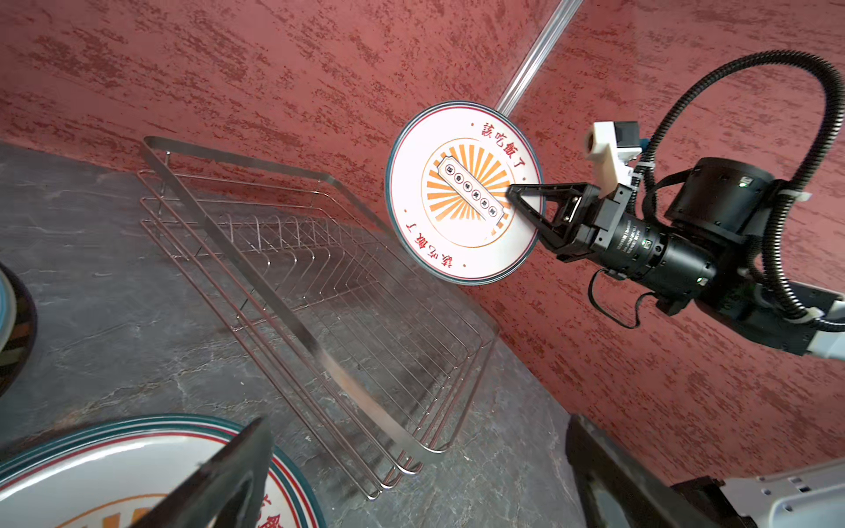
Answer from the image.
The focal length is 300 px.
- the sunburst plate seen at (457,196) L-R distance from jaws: right by 4.4cm
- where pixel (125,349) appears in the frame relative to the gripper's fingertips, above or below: above
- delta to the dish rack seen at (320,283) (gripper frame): left by 15.5cm; down by 15.7cm; forward by 35.8cm
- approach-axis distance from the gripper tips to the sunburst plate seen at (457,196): 25.1cm
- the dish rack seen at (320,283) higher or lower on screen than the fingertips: higher
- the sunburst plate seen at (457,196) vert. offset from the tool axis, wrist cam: up by 0.4cm
